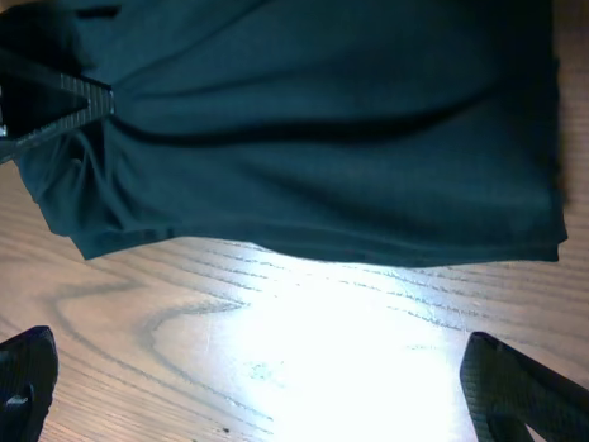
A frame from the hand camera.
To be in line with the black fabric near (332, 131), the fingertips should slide 0.038 m to the right.
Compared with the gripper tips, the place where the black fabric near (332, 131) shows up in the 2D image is higher.
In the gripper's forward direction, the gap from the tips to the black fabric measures 0.146 m.
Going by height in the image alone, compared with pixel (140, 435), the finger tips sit higher.
